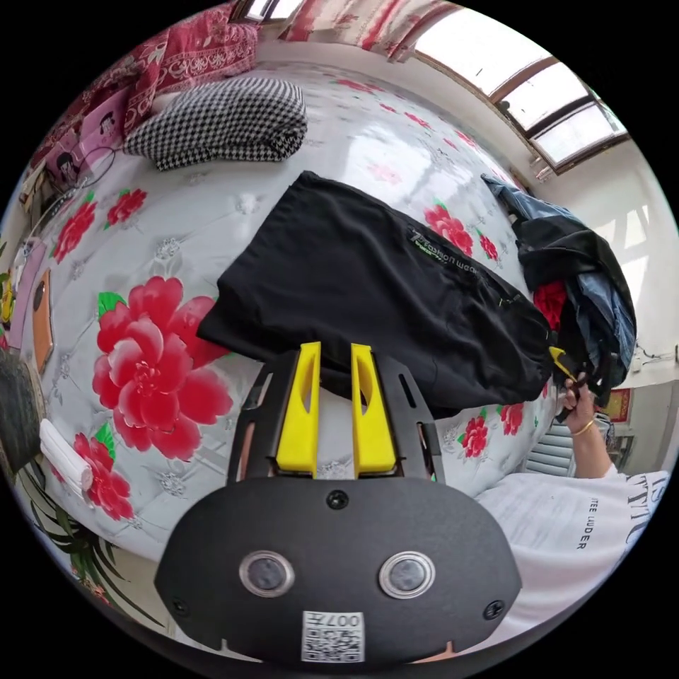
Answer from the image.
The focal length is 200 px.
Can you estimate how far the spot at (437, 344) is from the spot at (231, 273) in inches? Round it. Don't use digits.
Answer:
eleven inches
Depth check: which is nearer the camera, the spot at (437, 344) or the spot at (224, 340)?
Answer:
the spot at (224, 340)
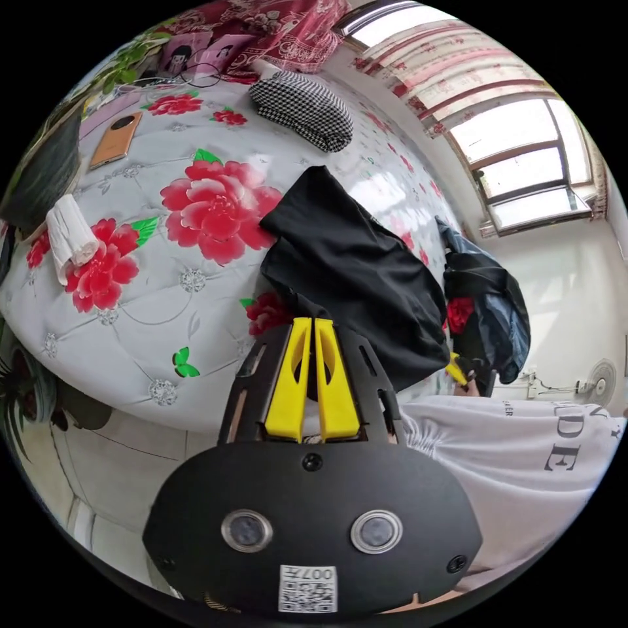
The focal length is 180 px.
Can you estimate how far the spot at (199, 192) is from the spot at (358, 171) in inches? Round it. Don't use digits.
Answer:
nineteen inches
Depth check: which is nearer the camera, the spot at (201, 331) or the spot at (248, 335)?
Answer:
the spot at (201, 331)
